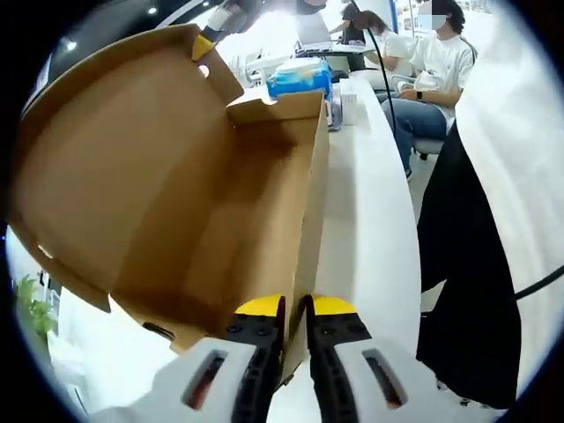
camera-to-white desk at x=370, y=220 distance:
7.5 inches
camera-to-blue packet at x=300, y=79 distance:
9.2 inches
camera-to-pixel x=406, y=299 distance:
5.3 inches
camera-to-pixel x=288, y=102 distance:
8.9 inches
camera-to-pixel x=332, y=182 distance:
9.1 inches
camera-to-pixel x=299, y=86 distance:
9.6 inches
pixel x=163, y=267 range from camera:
6.3 inches
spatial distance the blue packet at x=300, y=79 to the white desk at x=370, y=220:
9.2 inches
